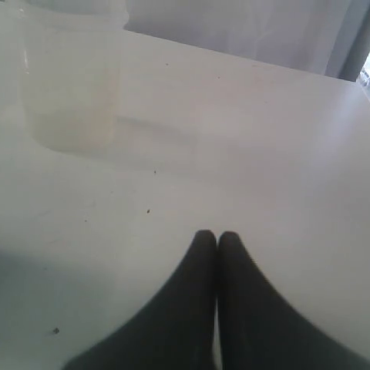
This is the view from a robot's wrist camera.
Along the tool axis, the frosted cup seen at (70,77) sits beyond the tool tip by 23.7 cm.
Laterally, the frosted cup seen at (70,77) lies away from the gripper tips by 12.2 cm to the left.
